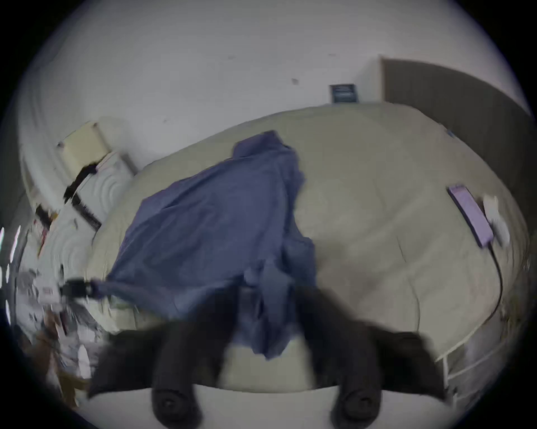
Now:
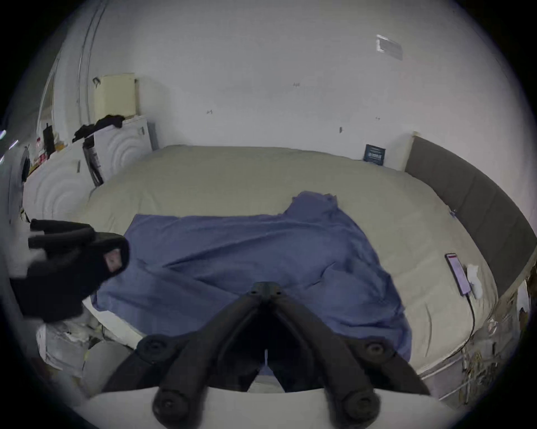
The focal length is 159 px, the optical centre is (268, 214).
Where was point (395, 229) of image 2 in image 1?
[362, 172]
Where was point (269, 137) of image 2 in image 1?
[226, 119]
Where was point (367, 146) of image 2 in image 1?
[331, 87]
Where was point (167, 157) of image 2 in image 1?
[142, 179]
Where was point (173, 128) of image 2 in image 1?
[143, 149]
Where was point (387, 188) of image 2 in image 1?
[355, 124]
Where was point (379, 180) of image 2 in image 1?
[346, 118]
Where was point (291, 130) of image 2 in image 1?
[244, 103]
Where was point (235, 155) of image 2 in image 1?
[194, 152]
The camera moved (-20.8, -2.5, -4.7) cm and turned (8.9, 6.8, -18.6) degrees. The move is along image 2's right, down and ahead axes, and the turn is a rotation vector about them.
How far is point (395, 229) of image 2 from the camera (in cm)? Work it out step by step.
Same point in image 1: (362, 172)
Lens distortion: too large to triangulate
Depth by eye ≈ 38.9 cm
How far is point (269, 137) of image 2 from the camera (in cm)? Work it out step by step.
Same point in image 1: (226, 119)
Lens distortion: too large to triangulate
Depth by eye ≈ 107.5 cm
